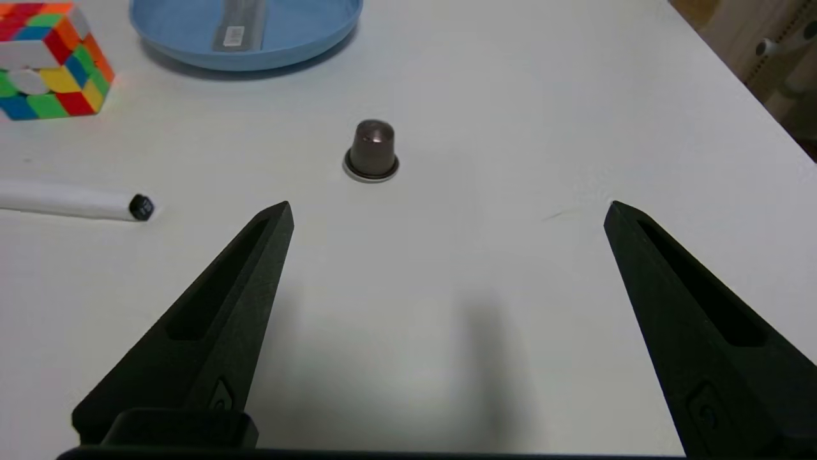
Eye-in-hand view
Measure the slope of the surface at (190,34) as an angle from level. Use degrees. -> Approximately 7°.
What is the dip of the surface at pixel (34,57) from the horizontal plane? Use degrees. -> Approximately 87°.
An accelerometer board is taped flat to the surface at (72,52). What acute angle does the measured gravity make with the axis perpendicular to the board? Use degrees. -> Approximately 89°.
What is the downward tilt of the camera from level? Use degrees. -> Approximately 51°.
